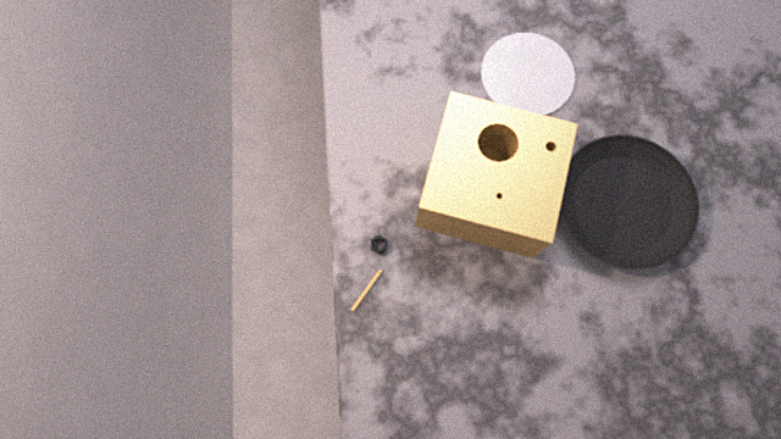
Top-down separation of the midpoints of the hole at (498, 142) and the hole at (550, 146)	4.8 cm
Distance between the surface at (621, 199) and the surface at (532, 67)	16.9 cm
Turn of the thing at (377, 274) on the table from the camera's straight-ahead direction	34°
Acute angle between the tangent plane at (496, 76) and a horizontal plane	0°
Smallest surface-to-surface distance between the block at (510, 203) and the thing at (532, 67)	2.9 cm
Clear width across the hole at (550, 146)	1.0 cm
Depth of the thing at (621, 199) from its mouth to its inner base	1.4 cm
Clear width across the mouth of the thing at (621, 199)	13.6 cm
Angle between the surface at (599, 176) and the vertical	90°
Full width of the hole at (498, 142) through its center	3.8 cm
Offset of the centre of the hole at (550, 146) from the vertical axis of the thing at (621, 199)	9.6 cm
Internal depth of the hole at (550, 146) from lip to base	1.7 cm
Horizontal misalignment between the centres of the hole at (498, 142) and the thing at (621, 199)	14.3 cm
